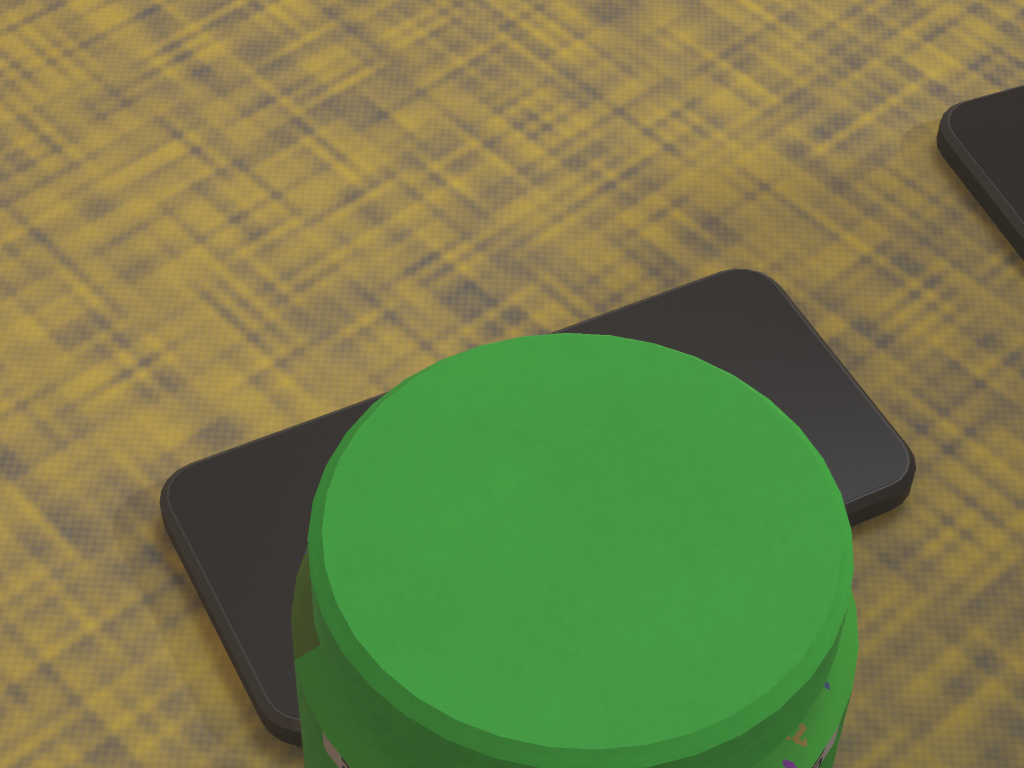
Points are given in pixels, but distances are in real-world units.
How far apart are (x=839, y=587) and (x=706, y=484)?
0.024 meters

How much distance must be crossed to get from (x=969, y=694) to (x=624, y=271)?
12.6 centimetres

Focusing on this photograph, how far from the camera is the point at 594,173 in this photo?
0.503 metres

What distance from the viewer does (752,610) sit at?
28.4 cm

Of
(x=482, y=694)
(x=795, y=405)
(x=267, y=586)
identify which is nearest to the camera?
(x=482, y=694)

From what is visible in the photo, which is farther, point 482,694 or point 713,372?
point 713,372

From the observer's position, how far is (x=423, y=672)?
0.908ft

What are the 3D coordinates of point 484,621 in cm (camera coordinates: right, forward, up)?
(-0.4, 28.2, -3.1)

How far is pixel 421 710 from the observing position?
0.274 metres

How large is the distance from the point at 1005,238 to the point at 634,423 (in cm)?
21.3

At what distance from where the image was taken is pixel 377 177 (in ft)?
1.641

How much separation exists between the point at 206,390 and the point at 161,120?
0.281 feet

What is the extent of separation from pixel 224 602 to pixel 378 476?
123 millimetres

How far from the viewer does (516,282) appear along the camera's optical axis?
47.9 cm

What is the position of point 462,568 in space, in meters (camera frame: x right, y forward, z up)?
(-0.007, 0.288, -0.024)

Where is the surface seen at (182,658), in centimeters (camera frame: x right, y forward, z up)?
(-6.3, 41.2, -5.2)

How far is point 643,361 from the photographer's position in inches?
12.31

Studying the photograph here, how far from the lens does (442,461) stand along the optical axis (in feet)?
0.983

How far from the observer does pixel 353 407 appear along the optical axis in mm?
444

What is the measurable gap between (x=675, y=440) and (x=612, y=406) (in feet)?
0.035

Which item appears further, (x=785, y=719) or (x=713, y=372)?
(x=713, y=372)

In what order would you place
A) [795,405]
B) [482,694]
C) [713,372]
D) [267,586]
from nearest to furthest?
[482,694] < [713,372] < [267,586] < [795,405]

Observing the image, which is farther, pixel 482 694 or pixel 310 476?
pixel 310 476
